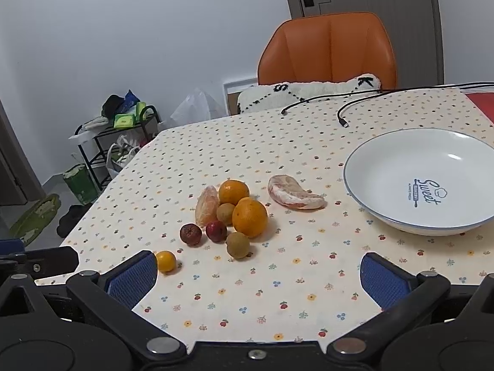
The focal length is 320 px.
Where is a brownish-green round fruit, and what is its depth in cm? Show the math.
Pixel: (237, 241)
Edge pixels: (237, 232), (237, 258)
Size in the image = 258 − 232 = 26 px
True size ≈ 2.8 cm
Distance = focal length × true size / size in the image = 320 × 2.8 / 26 = 34.5 cm
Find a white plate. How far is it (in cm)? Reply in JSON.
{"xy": [426, 182], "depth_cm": 35.3}
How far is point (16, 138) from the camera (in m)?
2.14
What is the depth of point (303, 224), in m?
0.35
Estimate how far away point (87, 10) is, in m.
1.70
